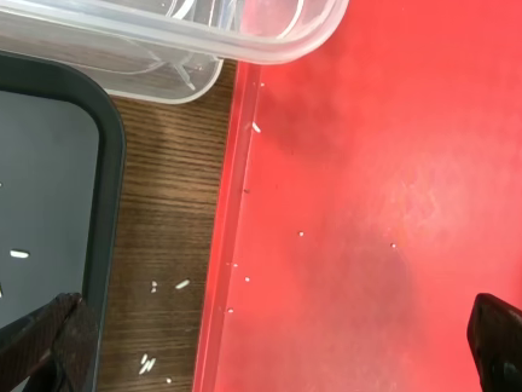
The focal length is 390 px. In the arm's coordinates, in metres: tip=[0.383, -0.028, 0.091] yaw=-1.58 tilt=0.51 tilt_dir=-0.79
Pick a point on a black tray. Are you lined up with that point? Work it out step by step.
Black tray: pixel (5, 186)
Spot straight below the gripper: (202, 224)
Offset right in the picture ≈ -0.079 m
Offset up in the picture ≈ 0.022 m
Picture right, in the arm's axes = (cos(yaw), sin(yaw)) = (cos(-1.58), sin(-1.58)) = (-0.009, -1.000)
Picture up, in the arm's axes = (-sin(yaw), cos(yaw)) = (1.000, -0.009)
Move = offset right × picture right + offset up × picture up = -0.079 × (-0.009, -1.000) + 0.022 × (1.000, -0.009) = (0.023, 0.079) m
Goal = tip + move = (0.383, -0.028) + (0.023, 0.079) = (0.406, 0.051) m
Distance to move = √(0.023² + 0.079²) = 0.082 m
Lined up (within 0.02 m)? 0.082 ≥ 0.02, so no
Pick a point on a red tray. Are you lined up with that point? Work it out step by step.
Red tray: pixel (427, 162)
Spot straight below the gripper: (202, 224)
Offset right in the picture ≈ 0.134 m
Offset up in the picture ≈ 0.027 m
Picture right, in the arm's axes = (cos(yaw), sin(yaw)) = (cos(-1.58), sin(-1.58)) = (-0.009, -1.000)
Picture up, in the arm's axes = (-sin(yaw), cos(yaw)) = (1.000, -0.009)
Move = offset right × picture right + offset up × picture up = 0.134 × (-0.009, -1.000) + 0.027 × (1.000, -0.009) = (0.026, -0.134) m
Goal = tip + move = (0.383, -0.028) + (0.026, -0.134) = (0.409, -0.162) m
Distance to move = √(0.026² + (-0.134)²) = 0.136 m
Lined up (within 0.02 m)? 0.136 ≥ 0.02, so no
